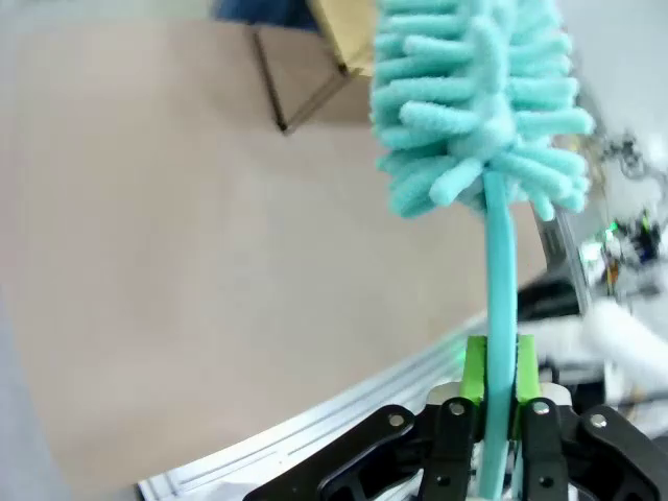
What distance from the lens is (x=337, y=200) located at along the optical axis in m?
0.678

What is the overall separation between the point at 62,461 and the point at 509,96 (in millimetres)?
410

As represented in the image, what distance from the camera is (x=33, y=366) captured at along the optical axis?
0.248 meters

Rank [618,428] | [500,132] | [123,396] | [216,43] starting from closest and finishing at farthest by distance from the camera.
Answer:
[618,428], [500,132], [123,396], [216,43]

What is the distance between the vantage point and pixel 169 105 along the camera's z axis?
43.5cm

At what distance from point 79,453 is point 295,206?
1.524ft

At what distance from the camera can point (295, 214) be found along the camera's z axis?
59.0cm

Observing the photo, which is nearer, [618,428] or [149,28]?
[618,428]

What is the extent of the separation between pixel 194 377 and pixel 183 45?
1.544 ft

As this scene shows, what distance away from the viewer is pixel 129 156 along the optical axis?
0.378 meters

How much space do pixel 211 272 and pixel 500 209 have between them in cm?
38.6

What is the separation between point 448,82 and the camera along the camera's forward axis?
113 mm

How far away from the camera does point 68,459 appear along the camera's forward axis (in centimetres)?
24.6

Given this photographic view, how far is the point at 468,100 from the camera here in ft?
0.373

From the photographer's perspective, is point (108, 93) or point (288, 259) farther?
point (288, 259)

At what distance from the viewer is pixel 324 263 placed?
617mm

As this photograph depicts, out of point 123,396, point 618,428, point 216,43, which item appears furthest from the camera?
point 216,43

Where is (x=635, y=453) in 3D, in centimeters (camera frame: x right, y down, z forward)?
(7.9, 4.9, 7.0)

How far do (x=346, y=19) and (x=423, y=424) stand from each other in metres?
0.535

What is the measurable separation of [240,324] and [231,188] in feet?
0.609

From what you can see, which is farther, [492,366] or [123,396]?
[123,396]

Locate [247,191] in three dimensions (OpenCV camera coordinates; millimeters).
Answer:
(-134, -112, 519)

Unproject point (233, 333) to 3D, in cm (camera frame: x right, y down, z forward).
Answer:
(-13.2, 7.8, 44.3)
